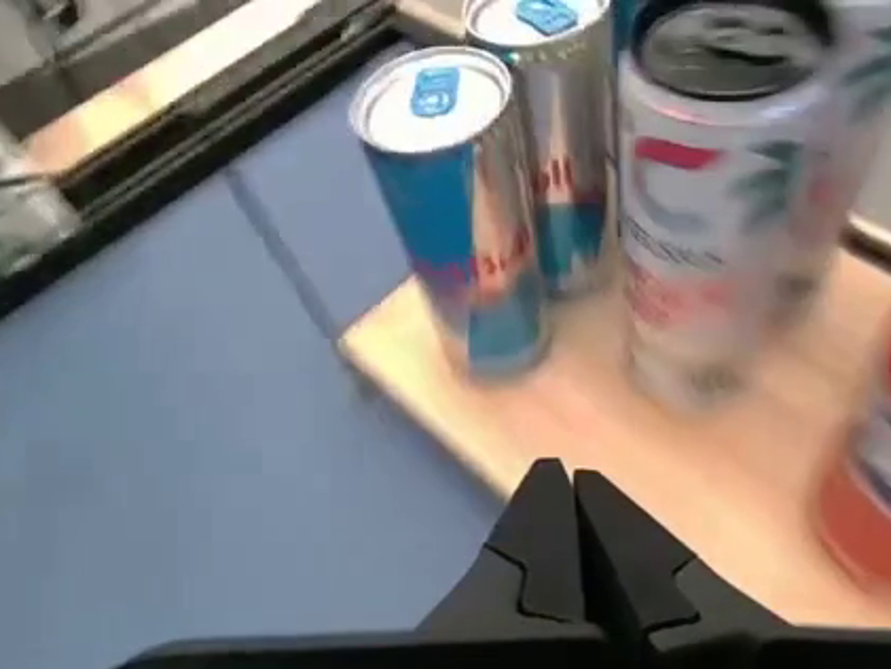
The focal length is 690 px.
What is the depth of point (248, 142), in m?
0.509
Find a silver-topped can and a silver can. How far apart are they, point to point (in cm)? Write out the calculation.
Silver-topped can: pixel (437, 117), depth: about 21.4 cm
Silver can: pixel (722, 94), depth: about 16.9 cm
Gap across the image: about 7.6 cm
Depth gap = 21.4 - 16.9 = 4.5 cm
Distance = sqrt(gap across the image^2 + depth gap^2) = sqrt(7.6^2 + 4.5^2) = 8.8 cm
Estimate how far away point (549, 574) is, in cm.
6.9
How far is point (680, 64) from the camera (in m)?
0.176
